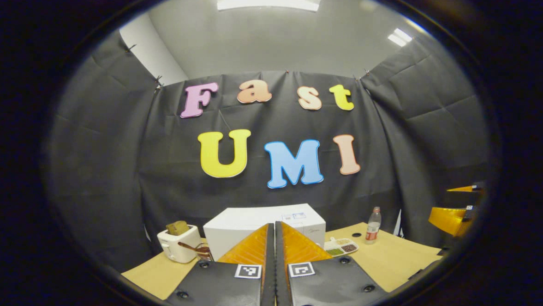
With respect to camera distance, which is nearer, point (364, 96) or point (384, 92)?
point (384, 92)

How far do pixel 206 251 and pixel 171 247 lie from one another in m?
0.158

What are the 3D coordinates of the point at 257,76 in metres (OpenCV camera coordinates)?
(-0.125, -0.781, 1.154)

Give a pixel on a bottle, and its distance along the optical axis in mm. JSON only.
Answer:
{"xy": [373, 225], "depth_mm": 484}

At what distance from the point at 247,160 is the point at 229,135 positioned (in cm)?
23.2

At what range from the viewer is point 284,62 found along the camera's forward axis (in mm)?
2258

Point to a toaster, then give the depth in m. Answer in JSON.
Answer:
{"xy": [187, 256], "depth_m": 0.421}

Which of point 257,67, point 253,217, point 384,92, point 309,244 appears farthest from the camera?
point 257,67

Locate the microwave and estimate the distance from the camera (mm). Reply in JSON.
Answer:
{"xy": [250, 228], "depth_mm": 434}

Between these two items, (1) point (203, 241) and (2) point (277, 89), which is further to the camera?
(2) point (277, 89)

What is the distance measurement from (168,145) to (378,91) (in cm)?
176.1

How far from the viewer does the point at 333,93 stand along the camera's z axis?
1113 millimetres

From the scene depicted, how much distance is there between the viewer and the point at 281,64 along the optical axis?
2.305 meters

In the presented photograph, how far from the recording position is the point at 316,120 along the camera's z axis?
1.017 meters

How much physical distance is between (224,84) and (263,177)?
0.942 metres

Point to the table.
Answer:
(389,260)

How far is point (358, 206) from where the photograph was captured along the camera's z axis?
822 millimetres

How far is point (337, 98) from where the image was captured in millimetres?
1096

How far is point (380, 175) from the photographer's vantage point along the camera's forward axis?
0.878 meters

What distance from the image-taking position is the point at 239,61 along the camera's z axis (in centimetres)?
221.1

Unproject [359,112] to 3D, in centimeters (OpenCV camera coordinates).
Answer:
(76.1, -39.8, 106.9)
